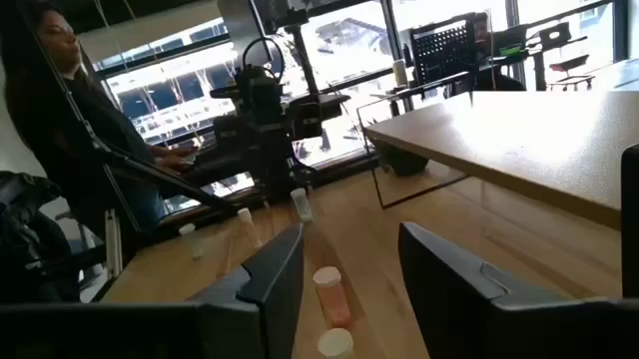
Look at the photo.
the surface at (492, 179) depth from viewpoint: 23.8 centimetres.
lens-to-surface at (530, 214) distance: 43.1 centimetres.
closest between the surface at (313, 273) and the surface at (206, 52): The surface at (313, 273).
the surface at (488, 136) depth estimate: 31.0 centimetres.
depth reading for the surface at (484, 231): 42.5 centimetres.
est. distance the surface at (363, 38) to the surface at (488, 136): 344.2 centimetres.
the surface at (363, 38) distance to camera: 341.5 centimetres.
